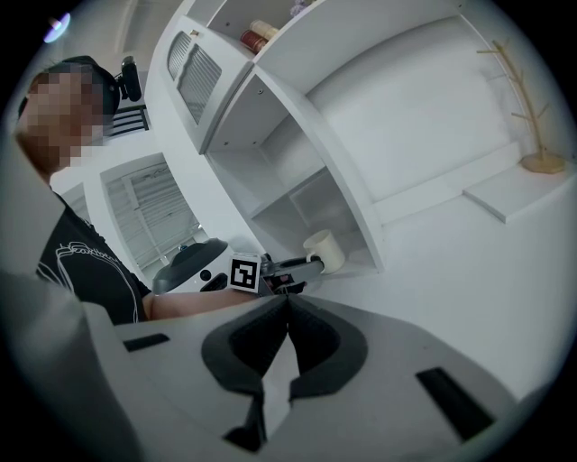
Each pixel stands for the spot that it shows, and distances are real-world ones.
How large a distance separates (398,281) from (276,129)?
0.591 m

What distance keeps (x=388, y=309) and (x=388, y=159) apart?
0.395 m

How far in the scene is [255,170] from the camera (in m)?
0.457

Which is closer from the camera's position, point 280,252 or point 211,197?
point 280,252

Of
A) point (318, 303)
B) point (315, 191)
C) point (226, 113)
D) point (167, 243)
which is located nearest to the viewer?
point (318, 303)

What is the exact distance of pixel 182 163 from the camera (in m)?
0.956

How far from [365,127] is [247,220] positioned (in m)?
0.449

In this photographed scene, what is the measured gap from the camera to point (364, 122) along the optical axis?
310mm

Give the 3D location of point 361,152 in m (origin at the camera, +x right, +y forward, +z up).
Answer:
(0.223, 0.359, 0.235)

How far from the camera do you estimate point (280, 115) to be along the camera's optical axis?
376 millimetres

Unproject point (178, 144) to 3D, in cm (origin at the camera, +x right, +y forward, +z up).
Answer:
(-95.7, 87.1, 72.9)

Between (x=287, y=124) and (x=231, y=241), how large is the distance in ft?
3.006

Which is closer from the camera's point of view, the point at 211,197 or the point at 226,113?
the point at 226,113

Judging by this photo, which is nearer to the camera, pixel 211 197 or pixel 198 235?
pixel 211 197

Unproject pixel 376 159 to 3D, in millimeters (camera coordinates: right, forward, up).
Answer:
(265, 345, 212)

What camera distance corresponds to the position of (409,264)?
0.711 feet

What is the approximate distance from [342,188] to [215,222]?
43.58 inches

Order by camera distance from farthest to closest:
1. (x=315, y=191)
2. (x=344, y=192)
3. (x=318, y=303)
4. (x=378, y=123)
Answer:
1. (x=315, y=191)
2. (x=378, y=123)
3. (x=344, y=192)
4. (x=318, y=303)

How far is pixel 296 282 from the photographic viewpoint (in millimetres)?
261

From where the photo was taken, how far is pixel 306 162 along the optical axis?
0.465 m

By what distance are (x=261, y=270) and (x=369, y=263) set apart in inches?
9.43

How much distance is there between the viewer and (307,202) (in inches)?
21.18

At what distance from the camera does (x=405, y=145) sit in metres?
0.282
